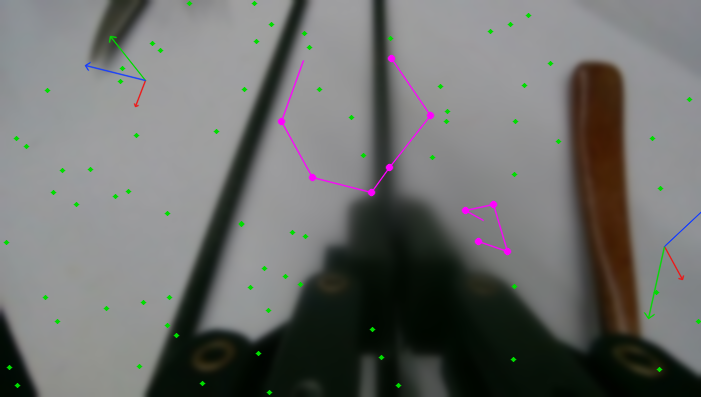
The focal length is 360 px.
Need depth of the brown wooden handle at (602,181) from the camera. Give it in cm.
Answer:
About 11.1 cm.
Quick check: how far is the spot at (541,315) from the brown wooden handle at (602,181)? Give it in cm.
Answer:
About 4.6 cm.
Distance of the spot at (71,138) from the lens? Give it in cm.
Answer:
About 14.0 cm.
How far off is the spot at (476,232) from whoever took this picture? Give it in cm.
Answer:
About 11.4 cm.
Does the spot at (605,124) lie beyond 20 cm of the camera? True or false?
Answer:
False.
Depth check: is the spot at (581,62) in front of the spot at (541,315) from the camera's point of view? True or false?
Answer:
False.
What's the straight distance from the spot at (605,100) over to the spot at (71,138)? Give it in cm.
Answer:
About 19.7 cm.
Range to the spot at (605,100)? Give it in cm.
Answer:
About 12.0 cm.
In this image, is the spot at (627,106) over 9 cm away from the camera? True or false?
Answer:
True.
